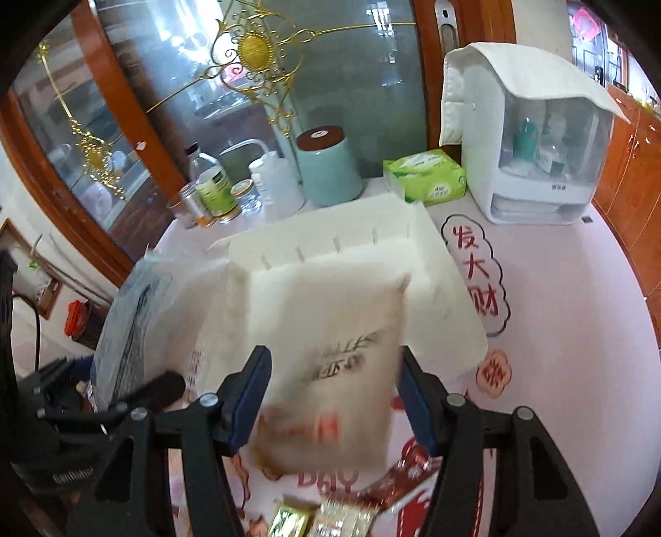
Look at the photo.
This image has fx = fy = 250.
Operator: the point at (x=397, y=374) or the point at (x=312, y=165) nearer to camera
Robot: The point at (x=397, y=374).
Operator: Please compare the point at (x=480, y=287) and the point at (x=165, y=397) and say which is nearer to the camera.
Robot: The point at (x=165, y=397).
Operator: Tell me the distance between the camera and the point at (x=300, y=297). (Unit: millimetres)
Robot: 365 mm.
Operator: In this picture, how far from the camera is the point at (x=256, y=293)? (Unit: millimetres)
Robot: 388 mm.
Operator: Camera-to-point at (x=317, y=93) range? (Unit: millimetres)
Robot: 380 mm.
